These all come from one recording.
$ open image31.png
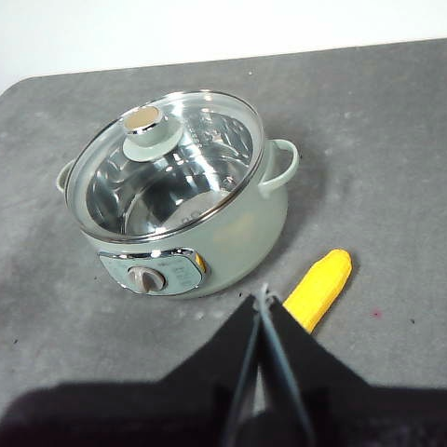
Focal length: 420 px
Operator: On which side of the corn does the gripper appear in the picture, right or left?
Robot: Left
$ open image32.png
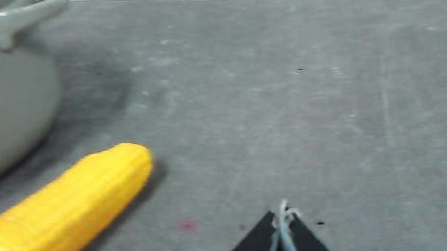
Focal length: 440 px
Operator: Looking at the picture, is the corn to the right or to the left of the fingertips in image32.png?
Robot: Left
